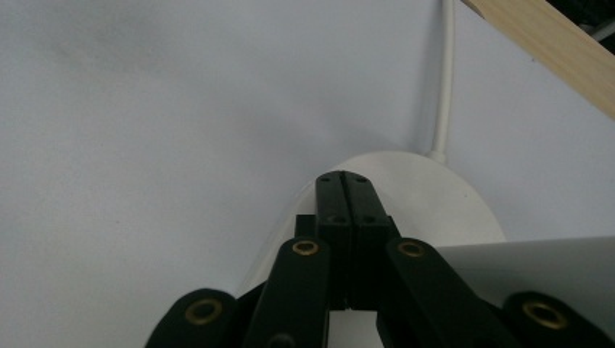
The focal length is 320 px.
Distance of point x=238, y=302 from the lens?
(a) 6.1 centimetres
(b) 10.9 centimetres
(a)
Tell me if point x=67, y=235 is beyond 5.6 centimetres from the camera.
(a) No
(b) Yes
(b)
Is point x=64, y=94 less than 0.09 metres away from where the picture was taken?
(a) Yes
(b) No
(b)
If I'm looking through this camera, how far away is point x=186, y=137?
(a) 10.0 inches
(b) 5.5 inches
(b)
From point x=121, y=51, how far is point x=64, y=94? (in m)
0.030 metres.
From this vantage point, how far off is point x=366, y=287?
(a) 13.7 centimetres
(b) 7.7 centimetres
(b)
